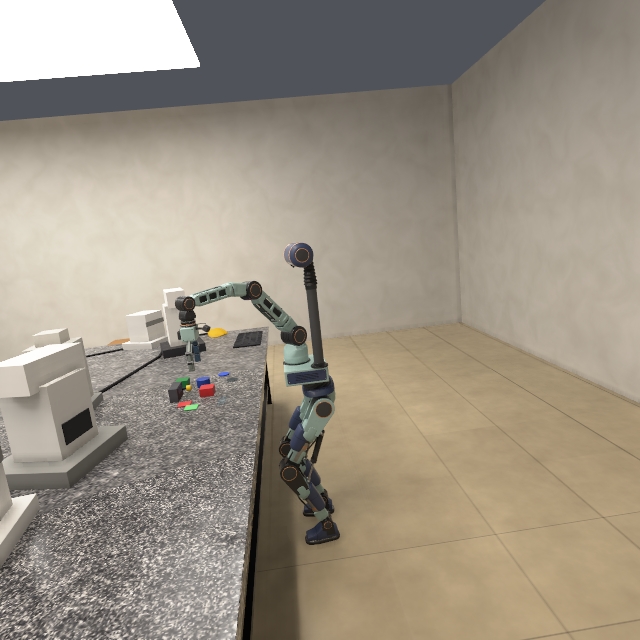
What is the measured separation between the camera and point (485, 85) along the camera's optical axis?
5629 millimetres

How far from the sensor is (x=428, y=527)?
247.1 cm

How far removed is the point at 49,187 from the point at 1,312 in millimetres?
1980

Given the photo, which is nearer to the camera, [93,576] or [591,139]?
[93,576]

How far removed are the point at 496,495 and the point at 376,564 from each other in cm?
91.3

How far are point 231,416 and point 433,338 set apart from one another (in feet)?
15.364

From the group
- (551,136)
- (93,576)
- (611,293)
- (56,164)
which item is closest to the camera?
(93,576)

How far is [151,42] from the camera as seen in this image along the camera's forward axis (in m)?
4.025

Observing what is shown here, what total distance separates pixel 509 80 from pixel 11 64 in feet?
16.740

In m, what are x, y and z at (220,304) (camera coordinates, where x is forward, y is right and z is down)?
(6.887, -1.527, -0.238)

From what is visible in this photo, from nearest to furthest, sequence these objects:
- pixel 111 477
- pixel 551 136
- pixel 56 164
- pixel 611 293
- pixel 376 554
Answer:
pixel 111 477, pixel 376 554, pixel 611 293, pixel 551 136, pixel 56 164

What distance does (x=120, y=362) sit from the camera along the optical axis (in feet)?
12.017

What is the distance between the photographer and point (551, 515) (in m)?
2.464

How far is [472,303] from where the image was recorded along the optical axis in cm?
679.6

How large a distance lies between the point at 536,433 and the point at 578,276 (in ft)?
5.804

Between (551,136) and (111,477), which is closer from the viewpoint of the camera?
(111,477)

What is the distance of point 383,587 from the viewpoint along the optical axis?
2.091 meters

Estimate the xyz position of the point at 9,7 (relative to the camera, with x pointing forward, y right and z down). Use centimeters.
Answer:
(325.0, -224.8, -226.3)

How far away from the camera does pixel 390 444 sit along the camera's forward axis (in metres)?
3.456

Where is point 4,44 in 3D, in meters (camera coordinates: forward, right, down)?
(3.784, -2.659, -2.322)

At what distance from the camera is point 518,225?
5.246 meters

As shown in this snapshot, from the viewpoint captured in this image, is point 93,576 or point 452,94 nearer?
point 93,576

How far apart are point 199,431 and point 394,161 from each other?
18.732 feet
